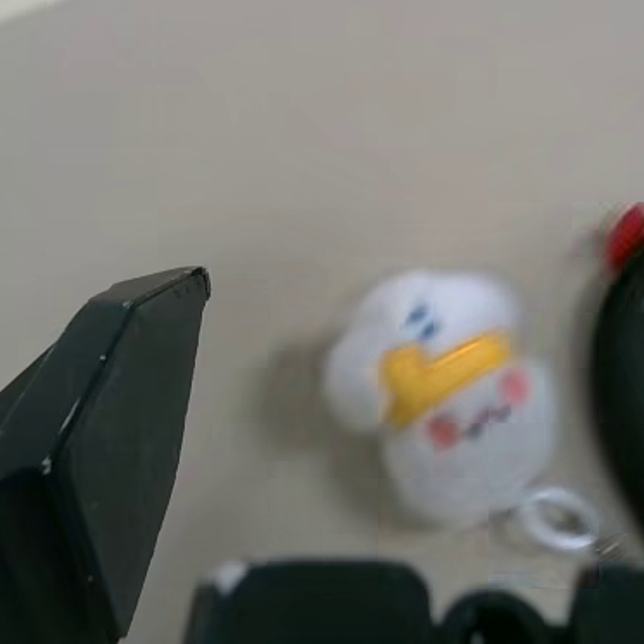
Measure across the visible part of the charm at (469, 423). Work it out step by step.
True span ≈ 5.3 cm
Opposite edges: (386, 465), (551, 382)
Apparent span = √((551 − 386)² + (465 − 382)²) = 185 px
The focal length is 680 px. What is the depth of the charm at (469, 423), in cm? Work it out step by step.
Distance from the camera = focal length × true span / apparent span = 680 × 5.3 / 185 = 19.5 cm
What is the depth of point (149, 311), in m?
0.080
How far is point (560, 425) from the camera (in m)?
0.211
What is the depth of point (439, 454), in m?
0.184
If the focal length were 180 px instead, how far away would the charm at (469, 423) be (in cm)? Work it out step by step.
Distance from the camera = focal length × true span / apparent span = 180 × 5.3 / 185 = 5.2 cm
